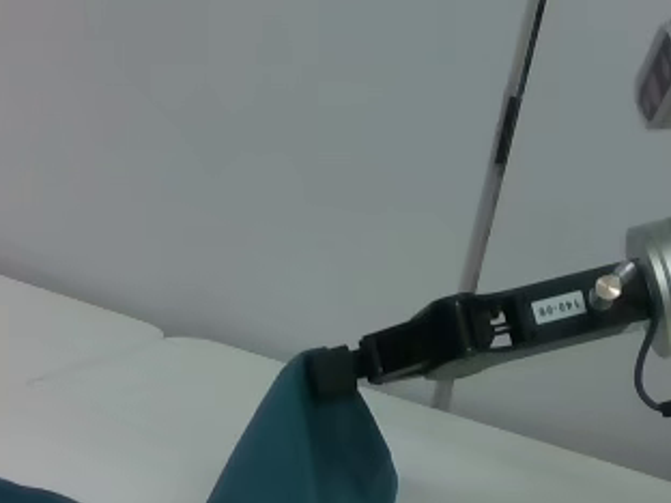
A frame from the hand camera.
The range from the camera to the panelled wall near (170, 48) is 87.8 cm.
Seen from the camera, the spot at pixel (547, 13) lies at a depth of 79.6 cm.
From the viewpoint of this photo, the spot at pixel (553, 405) is 81.5 cm away.
Seen from the camera, the spot at pixel (401, 250) lies at a depth of 83.9 cm.
The range from the camera to the spot at pixel (426, 22) is 82.0 cm.
The spot at pixel (321, 336) sits 86.3 cm from the camera.
